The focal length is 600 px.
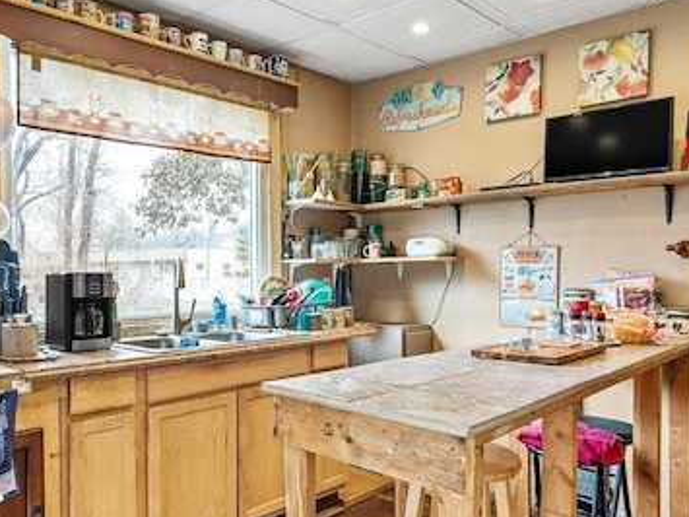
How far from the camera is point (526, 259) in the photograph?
3.44 meters

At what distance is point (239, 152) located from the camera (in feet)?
11.1

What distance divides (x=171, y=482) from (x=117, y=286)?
3.31 ft

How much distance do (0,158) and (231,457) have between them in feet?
5.41

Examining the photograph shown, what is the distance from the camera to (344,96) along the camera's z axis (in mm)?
4181

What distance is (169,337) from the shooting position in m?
2.87

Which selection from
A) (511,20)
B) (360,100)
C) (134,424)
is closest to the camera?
(134,424)

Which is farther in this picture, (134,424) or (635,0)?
(635,0)

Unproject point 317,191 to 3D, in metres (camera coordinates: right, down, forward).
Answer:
(-0.18, -0.41, 3.69)

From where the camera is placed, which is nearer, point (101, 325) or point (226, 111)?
point (101, 325)

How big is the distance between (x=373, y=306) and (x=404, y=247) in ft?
1.54

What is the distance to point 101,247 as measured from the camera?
282cm

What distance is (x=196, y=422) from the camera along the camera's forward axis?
249 centimetres

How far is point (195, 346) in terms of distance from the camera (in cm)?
255

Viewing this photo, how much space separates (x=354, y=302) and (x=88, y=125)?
7.16 feet

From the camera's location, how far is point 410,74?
394cm

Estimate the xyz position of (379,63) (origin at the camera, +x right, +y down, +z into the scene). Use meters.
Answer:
(0.20, -1.22, 3.80)

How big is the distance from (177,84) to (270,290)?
1.23 m

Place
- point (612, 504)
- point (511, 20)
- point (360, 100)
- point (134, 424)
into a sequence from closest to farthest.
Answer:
point (134, 424) < point (612, 504) < point (511, 20) < point (360, 100)

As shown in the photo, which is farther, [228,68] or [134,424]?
[228,68]

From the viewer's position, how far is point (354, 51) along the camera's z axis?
11.7 feet

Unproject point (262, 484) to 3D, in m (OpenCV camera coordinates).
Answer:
(-0.39, 1.07, 2.77)

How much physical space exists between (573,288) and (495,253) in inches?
18.8
